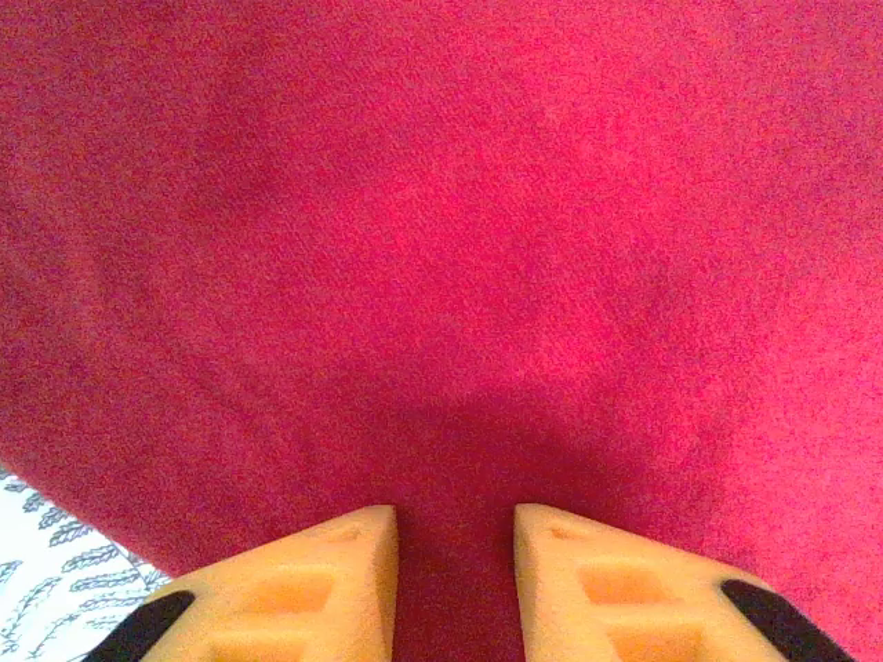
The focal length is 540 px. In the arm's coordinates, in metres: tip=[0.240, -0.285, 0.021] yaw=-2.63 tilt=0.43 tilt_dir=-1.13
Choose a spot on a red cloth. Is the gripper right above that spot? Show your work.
Red cloth: pixel (451, 262)
Spot straight below the gripper: (455, 521)
Offset right in the image: about 0.000 m
Offset up in the image: about 0.046 m
Image right, in the arm's axes = (cos(yaw), sin(yaw)) = (cos(-2.63), sin(-2.63)) = (-0.872, -0.490)
Image up, in the arm's axes = (-sin(yaw), cos(yaw)) = (0.490, -0.872)
Move = offset right * image right + offset up * image up = 0.000 * (-0.872, -0.490) + 0.046 * (0.490, -0.872) = (0.023, -0.040) m
New position = tip + move = (0.240, -0.285) + (0.023, -0.040) = (0.263, -0.325) m
Length of the move = sqrt(0.023^2 + (-0.040)^2) = 0.046 m
Lined up (within 0.02 m)? 0.046 >= 0.02, so no
